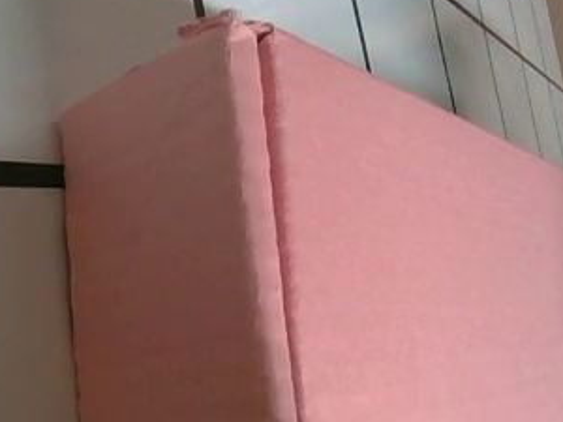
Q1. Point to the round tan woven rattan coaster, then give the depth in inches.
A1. Round tan woven rattan coaster not visible

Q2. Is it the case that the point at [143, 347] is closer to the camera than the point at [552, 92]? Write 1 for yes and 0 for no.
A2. 1

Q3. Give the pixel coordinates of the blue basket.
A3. No blue basket in this image

